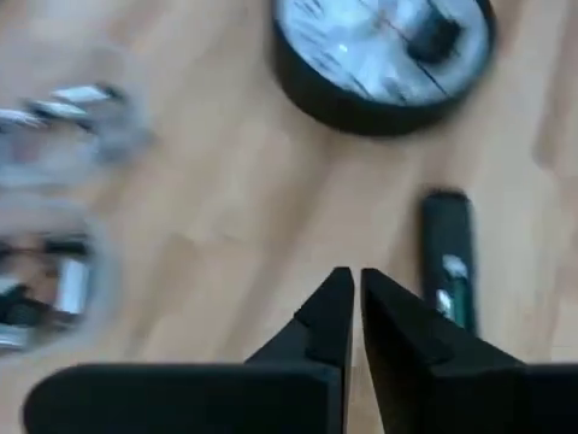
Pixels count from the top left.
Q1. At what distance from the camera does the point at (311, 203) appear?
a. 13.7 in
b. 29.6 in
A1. a

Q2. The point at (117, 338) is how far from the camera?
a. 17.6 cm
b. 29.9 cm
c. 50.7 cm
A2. b

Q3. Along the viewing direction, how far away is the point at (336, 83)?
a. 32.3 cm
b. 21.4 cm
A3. a

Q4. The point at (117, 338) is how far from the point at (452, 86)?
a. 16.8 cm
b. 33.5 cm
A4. b

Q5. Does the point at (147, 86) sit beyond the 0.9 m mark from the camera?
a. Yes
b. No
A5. b

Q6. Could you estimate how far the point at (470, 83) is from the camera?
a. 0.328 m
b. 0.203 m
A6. a

